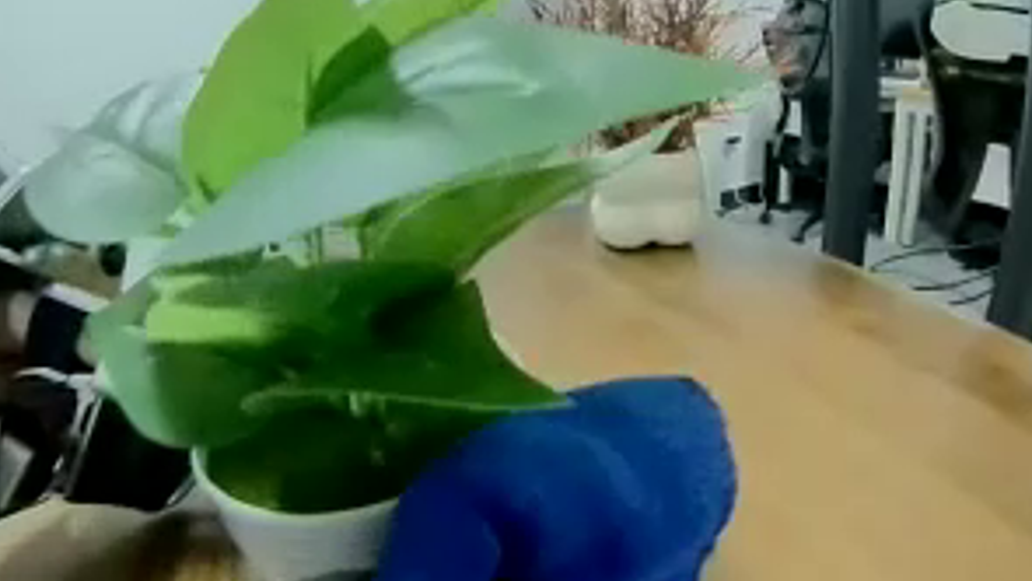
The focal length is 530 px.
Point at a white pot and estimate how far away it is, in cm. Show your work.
Pixel: (645, 204)
Endpoints: (589, 203), (701, 195)
Size in the image = √((701 − 589)² + (203 − 195)²) = 112 px
Real size ≈ 9.3 cm
Depth = focal length × real size ÷ size in the image = 530 × 9.3 ÷ 112 = 44.0 cm
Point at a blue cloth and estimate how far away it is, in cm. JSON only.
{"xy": [606, 495], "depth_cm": 10.6}
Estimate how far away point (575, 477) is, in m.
0.106
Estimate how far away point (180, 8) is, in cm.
156.9
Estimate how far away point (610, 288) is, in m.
0.382
